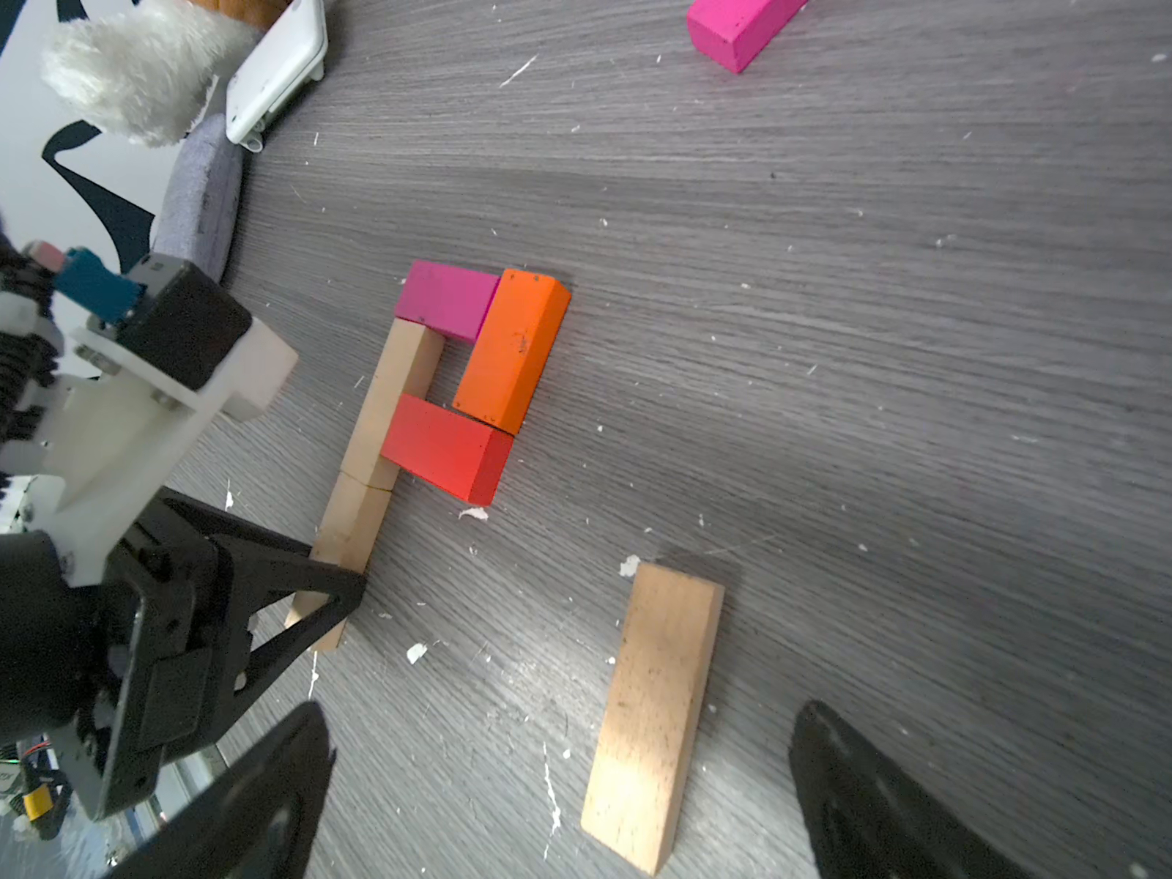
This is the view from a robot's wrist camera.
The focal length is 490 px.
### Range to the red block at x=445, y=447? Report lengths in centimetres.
20.6 centimetres

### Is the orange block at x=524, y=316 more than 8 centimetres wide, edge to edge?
Nope

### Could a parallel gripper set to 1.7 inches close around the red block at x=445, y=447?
Yep

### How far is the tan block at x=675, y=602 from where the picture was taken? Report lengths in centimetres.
14.3 centimetres

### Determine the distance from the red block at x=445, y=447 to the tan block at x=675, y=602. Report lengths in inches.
4.4 inches

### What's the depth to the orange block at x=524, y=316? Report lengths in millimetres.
198 millimetres

